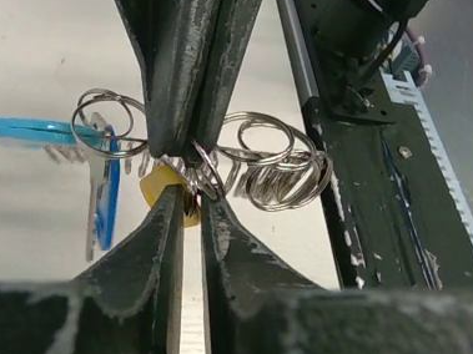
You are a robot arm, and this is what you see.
(1) Q: lateral offset of the yellow-tagged silver key located at [160, 185] from the end effector's fingertips.
Solution: left 0.8 cm
(2) Give me the depth of the yellow-tagged silver key located at [160, 185].
Solution: 13.3 cm
